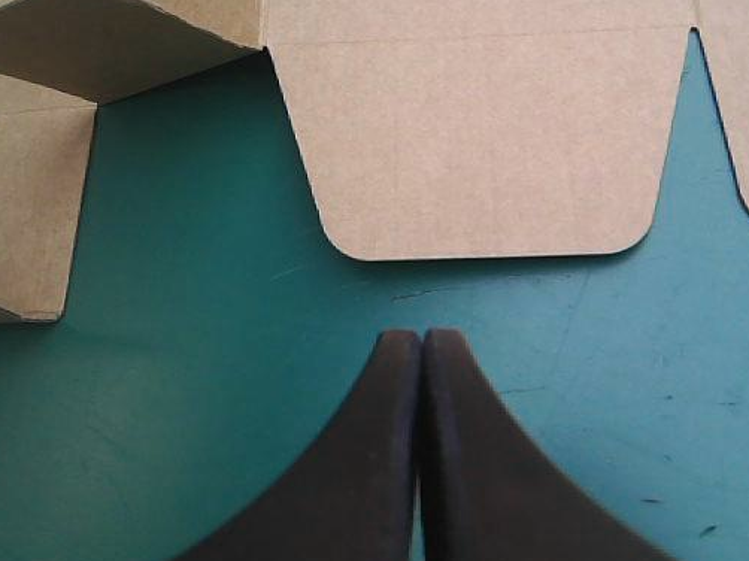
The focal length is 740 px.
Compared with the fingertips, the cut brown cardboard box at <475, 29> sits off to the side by 2.6 centimeters right.
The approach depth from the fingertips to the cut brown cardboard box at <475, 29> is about 22.9 centimeters.
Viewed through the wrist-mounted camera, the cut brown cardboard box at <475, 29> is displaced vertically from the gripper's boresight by 2.4 centimeters up.
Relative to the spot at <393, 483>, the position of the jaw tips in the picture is higher.
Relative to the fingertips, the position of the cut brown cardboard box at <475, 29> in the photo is higher.
